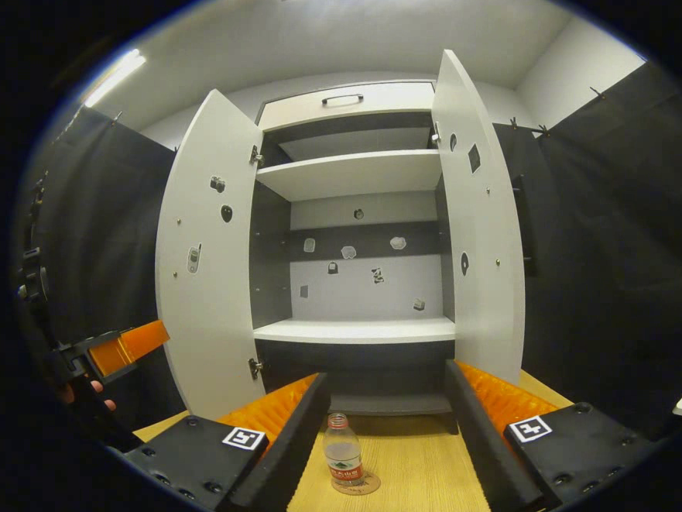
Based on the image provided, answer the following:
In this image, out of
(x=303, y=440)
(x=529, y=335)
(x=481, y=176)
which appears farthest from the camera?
(x=529, y=335)

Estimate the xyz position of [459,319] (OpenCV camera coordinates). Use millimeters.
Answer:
(244, 150, 458)

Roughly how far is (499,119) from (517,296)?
1887mm

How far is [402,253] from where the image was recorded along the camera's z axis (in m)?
0.821

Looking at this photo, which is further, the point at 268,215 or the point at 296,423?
the point at 268,215

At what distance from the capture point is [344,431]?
1.002 ft

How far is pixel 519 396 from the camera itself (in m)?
0.076

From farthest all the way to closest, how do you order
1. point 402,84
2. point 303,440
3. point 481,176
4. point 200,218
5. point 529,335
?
point 529,335 → point 402,84 → point 200,218 → point 481,176 → point 303,440

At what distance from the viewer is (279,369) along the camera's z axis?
0.679 metres

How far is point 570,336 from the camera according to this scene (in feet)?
2.294

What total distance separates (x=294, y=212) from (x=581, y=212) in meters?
1.235

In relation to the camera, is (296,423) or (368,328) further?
(368,328)

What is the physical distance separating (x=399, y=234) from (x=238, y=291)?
0.555m

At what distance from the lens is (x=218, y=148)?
18.09 inches

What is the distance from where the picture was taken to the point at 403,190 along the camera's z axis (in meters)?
0.807

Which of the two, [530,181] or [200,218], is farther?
[530,181]

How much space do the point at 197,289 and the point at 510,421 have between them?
48.7 cm

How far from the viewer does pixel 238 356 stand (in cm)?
50.1

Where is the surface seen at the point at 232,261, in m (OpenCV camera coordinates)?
(-0.251, 0.012, 0.536)

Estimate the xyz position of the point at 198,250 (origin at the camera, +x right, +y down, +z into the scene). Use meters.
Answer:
(-0.275, -0.014, 0.422)

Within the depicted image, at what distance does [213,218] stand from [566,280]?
129.0 centimetres

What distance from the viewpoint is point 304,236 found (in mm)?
897

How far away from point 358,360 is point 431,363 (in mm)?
258
